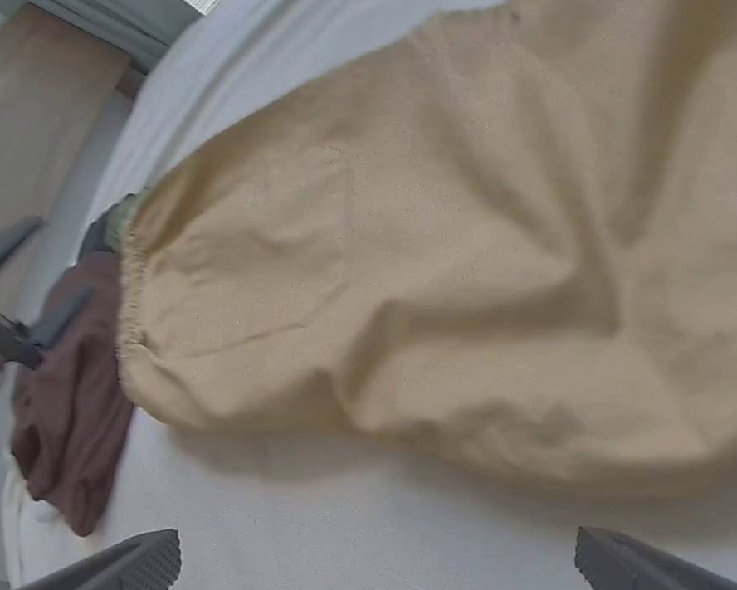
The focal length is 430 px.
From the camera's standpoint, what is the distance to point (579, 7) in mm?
173

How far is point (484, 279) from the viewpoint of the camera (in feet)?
0.521

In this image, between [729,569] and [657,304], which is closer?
[729,569]

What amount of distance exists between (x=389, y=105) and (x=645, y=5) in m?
0.139

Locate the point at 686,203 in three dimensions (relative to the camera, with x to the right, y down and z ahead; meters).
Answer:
(0.117, -0.035, 0.135)

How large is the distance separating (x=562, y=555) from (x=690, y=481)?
4.8cm

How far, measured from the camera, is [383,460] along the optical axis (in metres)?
0.182

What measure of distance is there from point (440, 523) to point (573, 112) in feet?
0.608

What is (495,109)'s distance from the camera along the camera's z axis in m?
0.187

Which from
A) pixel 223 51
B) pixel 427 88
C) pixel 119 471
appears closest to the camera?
pixel 427 88

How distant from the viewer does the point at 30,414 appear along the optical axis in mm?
407

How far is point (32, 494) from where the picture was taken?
0.389m

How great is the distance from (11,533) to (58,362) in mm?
481

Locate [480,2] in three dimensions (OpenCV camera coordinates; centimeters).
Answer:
(7.5, -19.9, 25.7)

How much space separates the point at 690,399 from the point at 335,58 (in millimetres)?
371

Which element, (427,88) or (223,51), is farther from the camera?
(223,51)

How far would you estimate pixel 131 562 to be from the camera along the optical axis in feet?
0.229

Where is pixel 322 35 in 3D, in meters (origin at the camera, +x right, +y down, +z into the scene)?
(-0.048, -0.266, 0.405)

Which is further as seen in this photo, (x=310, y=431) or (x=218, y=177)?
(x=218, y=177)

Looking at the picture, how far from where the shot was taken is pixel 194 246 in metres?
0.294

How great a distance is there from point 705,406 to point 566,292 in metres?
0.061

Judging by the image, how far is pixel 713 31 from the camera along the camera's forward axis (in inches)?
5.16

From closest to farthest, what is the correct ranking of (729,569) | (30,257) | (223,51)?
1. (729,569)
2. (223,51)
3. (30,257)
